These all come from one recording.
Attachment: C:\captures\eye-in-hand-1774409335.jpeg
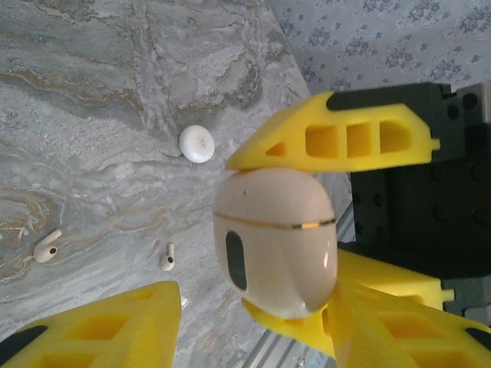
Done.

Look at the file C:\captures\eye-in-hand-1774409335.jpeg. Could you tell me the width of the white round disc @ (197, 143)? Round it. Roughly 5cm.
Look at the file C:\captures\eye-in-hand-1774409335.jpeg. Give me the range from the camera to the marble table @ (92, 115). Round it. 32cm from the camera.
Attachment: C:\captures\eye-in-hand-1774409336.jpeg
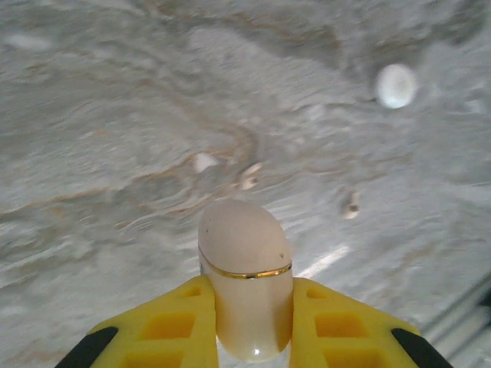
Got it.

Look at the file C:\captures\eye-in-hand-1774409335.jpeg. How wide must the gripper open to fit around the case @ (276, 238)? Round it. I'd put it at 4cm.
